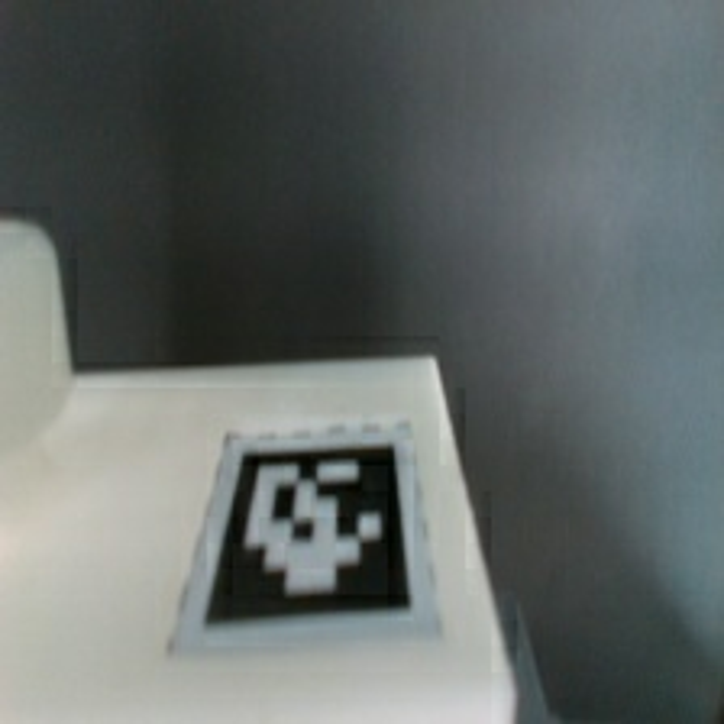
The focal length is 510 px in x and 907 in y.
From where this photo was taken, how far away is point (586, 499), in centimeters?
15.6 centimeters.
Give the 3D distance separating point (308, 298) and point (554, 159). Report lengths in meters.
0.068 meters.
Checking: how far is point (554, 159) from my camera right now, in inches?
5.3 inches.
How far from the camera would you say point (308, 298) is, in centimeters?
13.3 centimeters.
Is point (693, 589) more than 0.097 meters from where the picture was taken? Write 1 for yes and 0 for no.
1
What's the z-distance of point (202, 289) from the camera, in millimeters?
129 millimeters.
